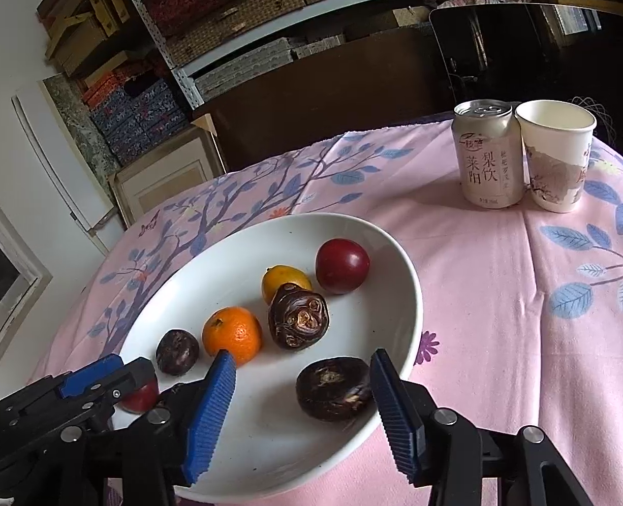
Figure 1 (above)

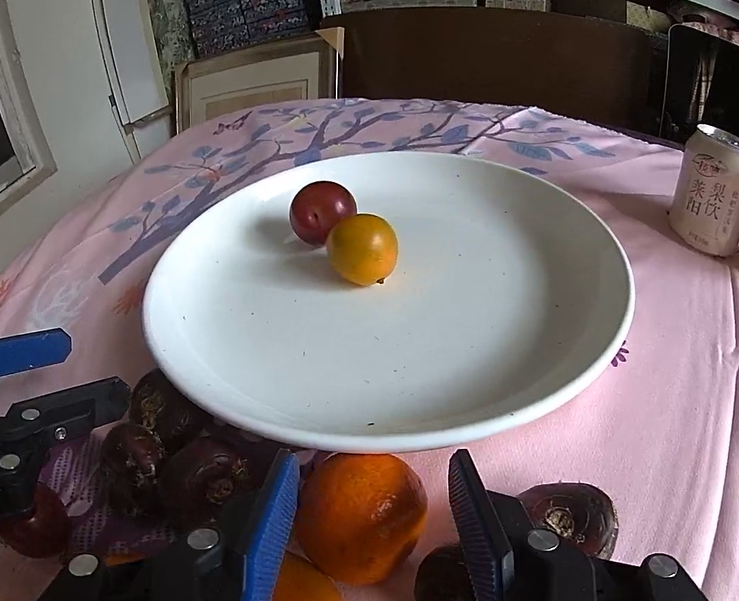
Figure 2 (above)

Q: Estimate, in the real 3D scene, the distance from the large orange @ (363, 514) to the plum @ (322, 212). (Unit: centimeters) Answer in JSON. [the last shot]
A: {"result_cm": 17.8}
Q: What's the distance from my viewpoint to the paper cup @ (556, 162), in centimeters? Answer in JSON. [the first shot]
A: {"result_cm": 18.3}
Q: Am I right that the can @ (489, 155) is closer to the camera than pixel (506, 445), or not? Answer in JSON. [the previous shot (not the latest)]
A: {"result": false}
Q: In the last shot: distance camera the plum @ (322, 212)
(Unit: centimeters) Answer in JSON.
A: {"result_cm": 24.2}
